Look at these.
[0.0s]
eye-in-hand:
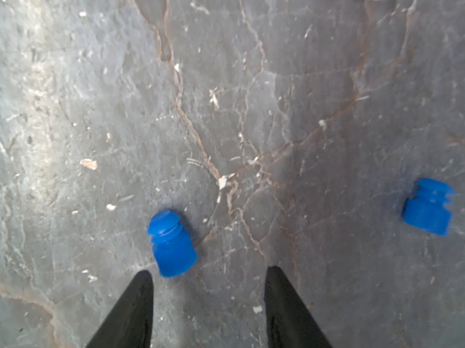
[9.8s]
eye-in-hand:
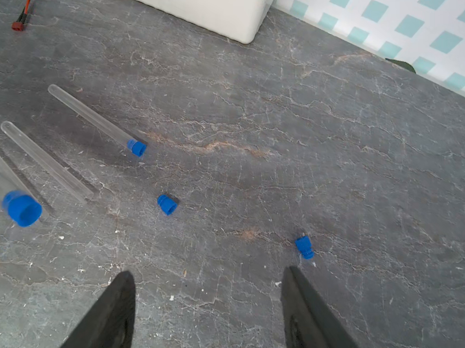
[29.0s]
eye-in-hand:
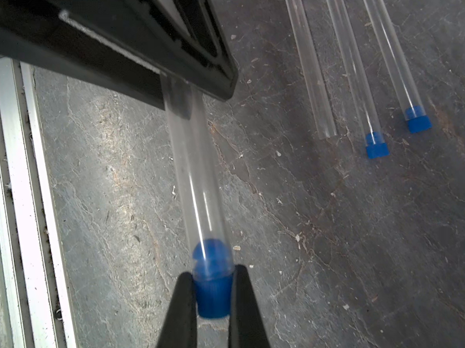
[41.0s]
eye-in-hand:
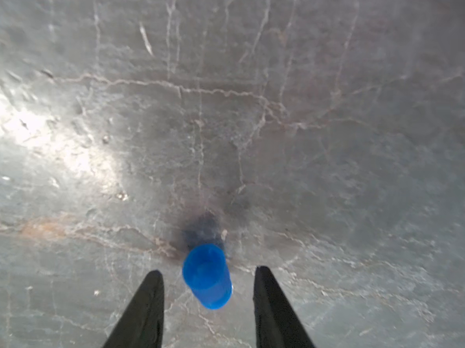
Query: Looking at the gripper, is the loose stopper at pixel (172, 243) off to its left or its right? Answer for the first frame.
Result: left
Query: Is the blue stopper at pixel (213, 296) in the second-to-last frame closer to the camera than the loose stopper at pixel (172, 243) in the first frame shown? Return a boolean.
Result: True
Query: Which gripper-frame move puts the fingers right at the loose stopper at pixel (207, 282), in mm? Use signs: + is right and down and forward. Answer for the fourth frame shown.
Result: (0, -3, 1)
